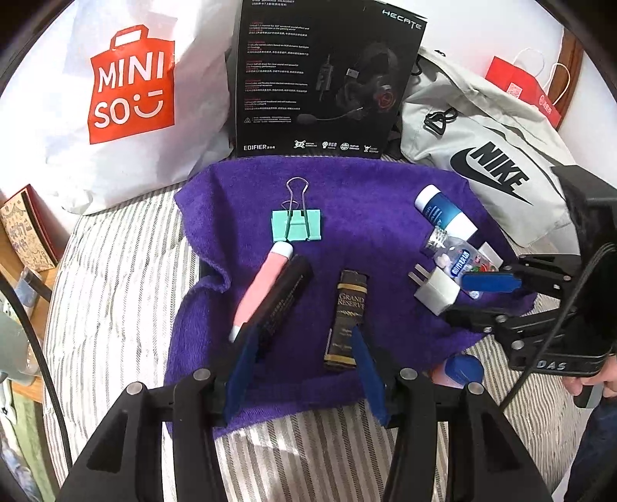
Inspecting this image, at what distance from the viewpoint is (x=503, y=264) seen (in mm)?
212

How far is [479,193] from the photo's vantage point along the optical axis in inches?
10.48

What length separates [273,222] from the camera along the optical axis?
0.647 feet

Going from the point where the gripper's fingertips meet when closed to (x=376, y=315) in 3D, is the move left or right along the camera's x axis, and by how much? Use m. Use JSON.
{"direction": "right", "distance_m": 0.056}

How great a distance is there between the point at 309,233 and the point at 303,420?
0.147 meters

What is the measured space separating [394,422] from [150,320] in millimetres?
177

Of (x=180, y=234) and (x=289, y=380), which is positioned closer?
(x=289, y=380)

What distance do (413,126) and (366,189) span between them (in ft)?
0.470

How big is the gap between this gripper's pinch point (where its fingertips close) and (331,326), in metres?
0.035

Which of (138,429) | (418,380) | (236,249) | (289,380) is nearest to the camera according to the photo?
(138,429)

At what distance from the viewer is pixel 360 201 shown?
0.813 feet

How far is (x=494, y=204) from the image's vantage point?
261mm

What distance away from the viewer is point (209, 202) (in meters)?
0.178

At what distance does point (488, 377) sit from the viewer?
6.19 inches

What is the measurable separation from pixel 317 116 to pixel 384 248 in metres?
0.179

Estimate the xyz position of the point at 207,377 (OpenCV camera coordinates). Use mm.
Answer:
(-34, 39, 72)

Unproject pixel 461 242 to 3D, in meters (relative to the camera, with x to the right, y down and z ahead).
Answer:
(0.149, -0.025, 0.191)

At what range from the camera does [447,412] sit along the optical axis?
6.1cm

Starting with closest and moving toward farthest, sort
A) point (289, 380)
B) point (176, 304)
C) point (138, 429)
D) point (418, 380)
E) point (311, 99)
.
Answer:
point (138, 429), point (418, 380), point (289, 380), point (176, 304), point (311, 99)

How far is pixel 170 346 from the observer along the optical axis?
11.1cm

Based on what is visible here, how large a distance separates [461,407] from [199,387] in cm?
9.1

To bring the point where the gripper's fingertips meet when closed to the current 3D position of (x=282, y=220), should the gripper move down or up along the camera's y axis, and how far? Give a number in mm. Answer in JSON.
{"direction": "up", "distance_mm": 75}

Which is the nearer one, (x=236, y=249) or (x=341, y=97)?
(x=236, y=249)

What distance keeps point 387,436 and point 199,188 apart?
24.9 centimetres

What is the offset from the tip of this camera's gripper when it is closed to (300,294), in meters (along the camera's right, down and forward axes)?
(-0.003, -0.015, 0.044)

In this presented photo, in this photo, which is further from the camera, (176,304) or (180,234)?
(180,234)

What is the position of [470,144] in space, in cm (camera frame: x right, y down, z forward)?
(22.9, -17.1, 23.5)
